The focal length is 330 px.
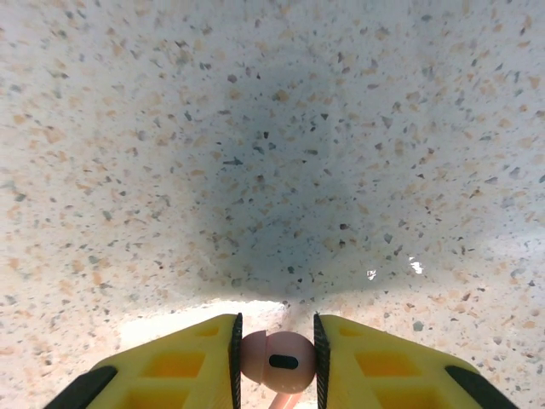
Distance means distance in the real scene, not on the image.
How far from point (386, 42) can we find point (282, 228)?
0.191ft

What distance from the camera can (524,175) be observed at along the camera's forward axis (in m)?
0.096

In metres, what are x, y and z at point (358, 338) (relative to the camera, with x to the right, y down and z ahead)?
(0.019, 0.029, 0.074)

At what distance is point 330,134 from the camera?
0.093 m

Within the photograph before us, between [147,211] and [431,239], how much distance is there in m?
0.086

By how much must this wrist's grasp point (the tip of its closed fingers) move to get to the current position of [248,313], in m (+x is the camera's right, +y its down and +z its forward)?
(-0.010, 0.000, 0.016)

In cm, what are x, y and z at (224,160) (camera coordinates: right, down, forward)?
(-1.4, -1.4, 9.6)

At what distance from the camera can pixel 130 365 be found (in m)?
0.064

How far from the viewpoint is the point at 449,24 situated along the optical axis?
86 millimetres

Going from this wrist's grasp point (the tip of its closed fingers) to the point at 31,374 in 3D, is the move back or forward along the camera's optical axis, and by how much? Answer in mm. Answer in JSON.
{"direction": "forward", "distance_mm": 23}

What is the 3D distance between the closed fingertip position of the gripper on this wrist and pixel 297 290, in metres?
0.017

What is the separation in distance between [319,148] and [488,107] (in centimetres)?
4.8

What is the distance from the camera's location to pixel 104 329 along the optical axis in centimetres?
11.1

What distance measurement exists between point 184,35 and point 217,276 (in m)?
0.070

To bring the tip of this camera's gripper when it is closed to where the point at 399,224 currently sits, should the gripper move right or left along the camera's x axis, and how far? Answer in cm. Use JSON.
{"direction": "right", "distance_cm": 3.7}

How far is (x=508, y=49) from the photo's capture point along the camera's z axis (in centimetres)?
8.7

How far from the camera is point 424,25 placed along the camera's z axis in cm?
8.6

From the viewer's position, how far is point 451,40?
8.7cm

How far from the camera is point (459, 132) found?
0.093 metres

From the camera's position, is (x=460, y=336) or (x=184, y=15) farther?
(x=460, y=336)

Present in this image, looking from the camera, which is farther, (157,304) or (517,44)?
(157,304)

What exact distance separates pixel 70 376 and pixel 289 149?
0.357 ft

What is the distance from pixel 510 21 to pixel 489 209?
50 millimetres

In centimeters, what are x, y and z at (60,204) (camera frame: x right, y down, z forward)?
(-6.4, -0.1, 9.9)

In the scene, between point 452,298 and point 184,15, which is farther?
point 452,298
